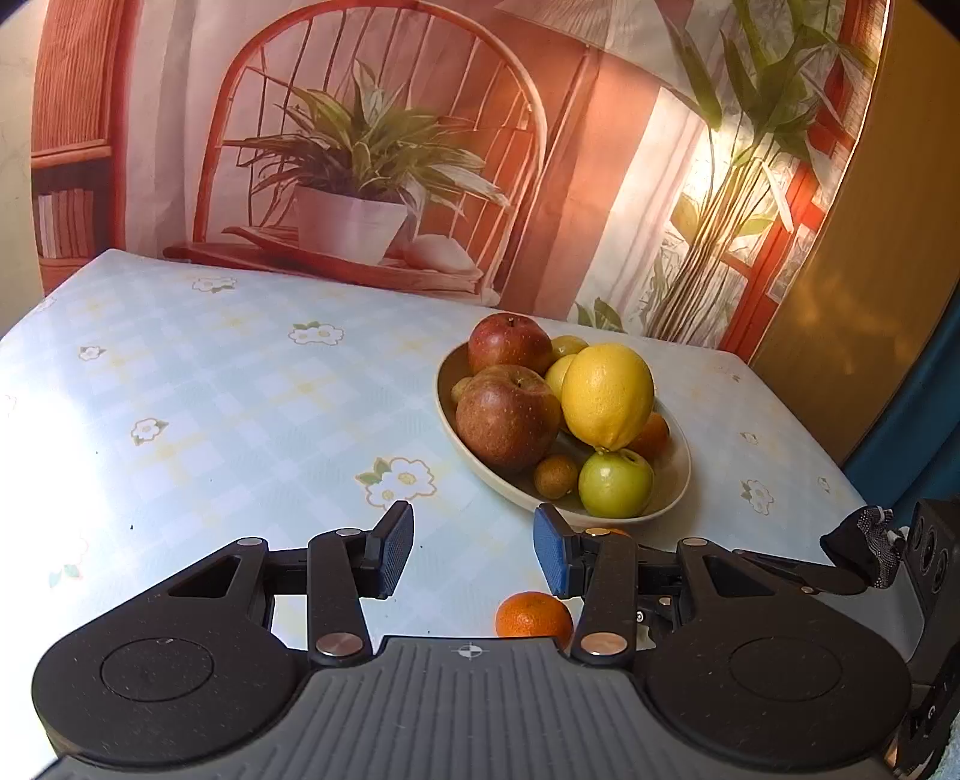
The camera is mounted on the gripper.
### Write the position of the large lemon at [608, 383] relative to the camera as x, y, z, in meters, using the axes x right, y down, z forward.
(0.075, -0.009, 0.238)

